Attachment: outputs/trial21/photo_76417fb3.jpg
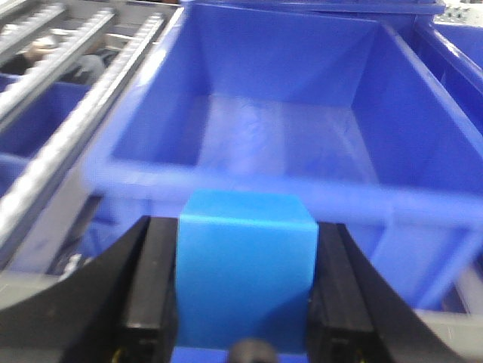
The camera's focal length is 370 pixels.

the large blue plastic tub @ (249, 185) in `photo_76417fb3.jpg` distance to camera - 0.289 m
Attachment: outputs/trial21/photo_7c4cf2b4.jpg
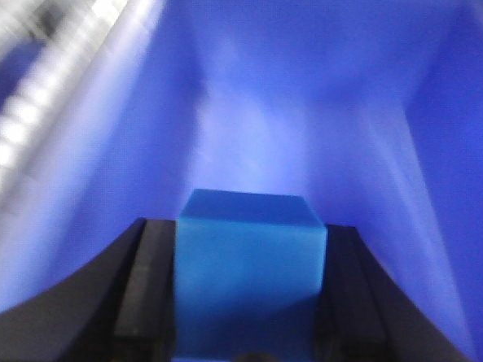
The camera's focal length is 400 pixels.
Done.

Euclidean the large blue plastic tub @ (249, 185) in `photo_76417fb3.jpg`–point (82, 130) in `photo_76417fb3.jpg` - 0.457 m
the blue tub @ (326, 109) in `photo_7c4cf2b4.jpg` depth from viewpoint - 0.547 m
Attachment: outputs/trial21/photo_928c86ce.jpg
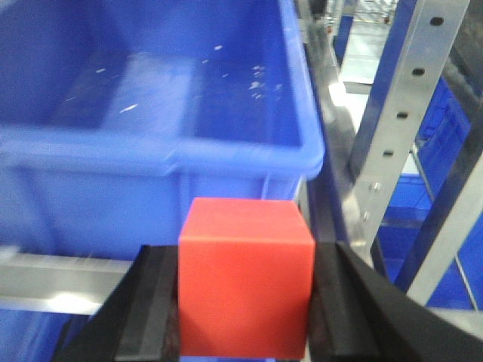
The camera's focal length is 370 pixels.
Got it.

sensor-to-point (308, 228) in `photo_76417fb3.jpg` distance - 0.090 m
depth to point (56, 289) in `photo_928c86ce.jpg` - 0.362 m
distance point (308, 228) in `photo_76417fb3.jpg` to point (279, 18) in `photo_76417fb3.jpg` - 0.615 m
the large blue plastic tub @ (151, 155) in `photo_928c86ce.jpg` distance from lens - 0.274 m
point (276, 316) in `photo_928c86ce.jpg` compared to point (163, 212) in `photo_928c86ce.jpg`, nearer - Point (276, 316) in `photo_928c86ce.jpg`
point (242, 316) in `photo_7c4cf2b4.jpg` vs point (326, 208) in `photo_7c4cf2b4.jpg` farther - Point (326, 208) in `photo_7c4cf2b4.jpg`
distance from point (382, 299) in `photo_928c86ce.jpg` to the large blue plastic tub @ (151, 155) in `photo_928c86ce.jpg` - 0.214 m
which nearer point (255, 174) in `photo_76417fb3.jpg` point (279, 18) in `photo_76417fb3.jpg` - Point (255, 174) in `photo_76417fb3.jpg`
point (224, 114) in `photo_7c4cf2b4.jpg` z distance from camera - 0.528 m
